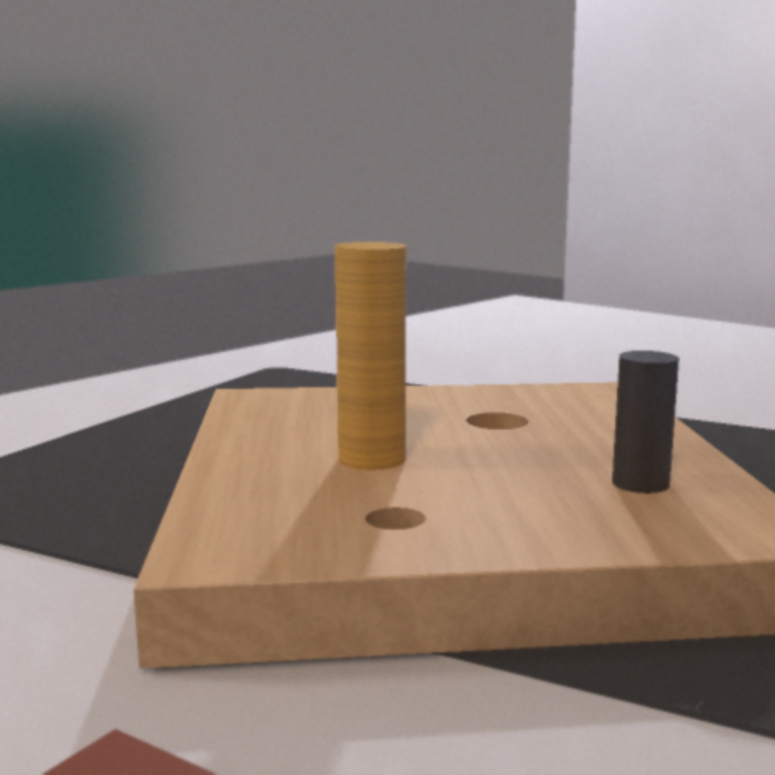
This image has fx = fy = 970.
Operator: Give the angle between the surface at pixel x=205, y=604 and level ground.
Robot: 90°.
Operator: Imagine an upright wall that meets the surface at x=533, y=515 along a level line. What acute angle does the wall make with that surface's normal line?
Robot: 0°.
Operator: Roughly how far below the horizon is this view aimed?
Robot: 14°.
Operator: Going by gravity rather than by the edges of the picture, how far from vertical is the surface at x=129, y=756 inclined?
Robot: 90°.
